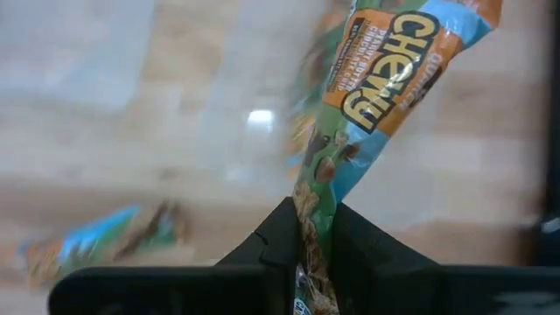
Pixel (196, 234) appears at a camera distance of 0.233 meters.
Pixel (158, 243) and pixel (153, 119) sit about 0.102 meters from each other.
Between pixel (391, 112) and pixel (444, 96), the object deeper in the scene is pixel (444, 96).
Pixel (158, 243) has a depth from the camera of 0.230 meters.
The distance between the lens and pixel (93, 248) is 0.222 meters.
